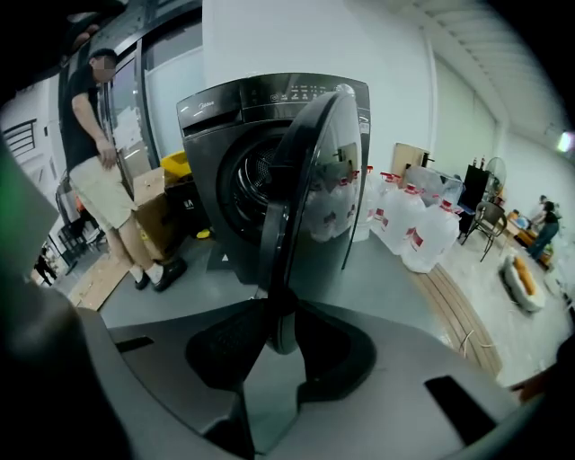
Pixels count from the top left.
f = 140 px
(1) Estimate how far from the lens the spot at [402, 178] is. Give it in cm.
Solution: roughly 111.3 cm
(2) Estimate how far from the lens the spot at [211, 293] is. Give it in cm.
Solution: roughly 63.1 cm
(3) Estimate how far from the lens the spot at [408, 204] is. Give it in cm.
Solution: roughly 65.7 cm
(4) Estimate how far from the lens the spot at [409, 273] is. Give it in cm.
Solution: roughly 67.9 cm
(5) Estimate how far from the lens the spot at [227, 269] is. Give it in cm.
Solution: roughly 76.9 cm
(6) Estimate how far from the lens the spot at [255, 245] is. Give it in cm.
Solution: roughly 52.4 cm
